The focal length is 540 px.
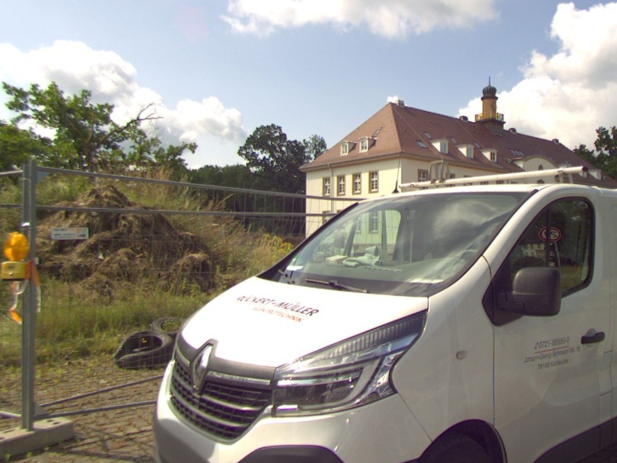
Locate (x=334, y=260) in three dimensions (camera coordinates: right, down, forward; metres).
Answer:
(0.18, 0.18, 3.57)

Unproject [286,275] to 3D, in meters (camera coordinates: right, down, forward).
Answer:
(-0.14, 0.28, 3.66)

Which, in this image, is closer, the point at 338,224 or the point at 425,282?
the point at 425,282

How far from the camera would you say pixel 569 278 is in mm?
3313

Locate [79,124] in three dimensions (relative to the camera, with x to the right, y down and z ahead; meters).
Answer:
(-24.55, -11.11, 62.39)

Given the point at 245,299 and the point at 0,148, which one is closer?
the point at 245,299

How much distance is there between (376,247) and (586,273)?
1.32 metres

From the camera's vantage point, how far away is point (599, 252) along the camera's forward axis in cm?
321

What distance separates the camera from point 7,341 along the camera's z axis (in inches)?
276

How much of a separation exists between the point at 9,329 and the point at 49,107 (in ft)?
199

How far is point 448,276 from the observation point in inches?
104

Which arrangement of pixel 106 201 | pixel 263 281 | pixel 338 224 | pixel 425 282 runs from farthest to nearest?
pixel 106 201, pixel 338 224, pixel 263 281, pixel 425 282

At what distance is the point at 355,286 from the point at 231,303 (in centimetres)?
81

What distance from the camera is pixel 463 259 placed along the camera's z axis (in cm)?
284

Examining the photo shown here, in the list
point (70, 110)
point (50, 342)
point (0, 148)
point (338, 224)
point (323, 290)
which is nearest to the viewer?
point (323, 290)

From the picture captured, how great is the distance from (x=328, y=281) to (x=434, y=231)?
1.64 meters

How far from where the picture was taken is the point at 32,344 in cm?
678

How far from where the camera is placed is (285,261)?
12.9 ft

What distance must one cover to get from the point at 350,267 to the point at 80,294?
23.5 ft

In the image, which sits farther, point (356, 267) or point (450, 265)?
point (356, 267)

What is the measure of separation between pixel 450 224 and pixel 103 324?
501 centimetres

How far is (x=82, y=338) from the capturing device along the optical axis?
7206mm

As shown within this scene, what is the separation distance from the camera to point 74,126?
6217 cm
